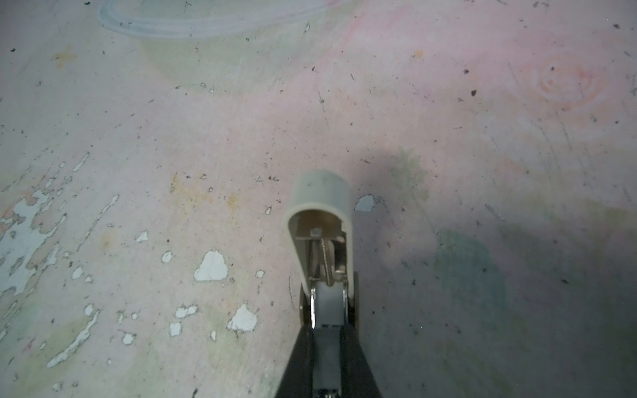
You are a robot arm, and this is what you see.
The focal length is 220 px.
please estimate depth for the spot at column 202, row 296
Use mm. 134 mm
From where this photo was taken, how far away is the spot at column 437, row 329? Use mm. 116 mm
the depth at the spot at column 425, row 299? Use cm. 12.0 cm
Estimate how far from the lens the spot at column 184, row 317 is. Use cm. 13.2 cm
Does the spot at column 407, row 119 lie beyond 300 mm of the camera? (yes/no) No
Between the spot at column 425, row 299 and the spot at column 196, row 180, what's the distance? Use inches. 6.2 in
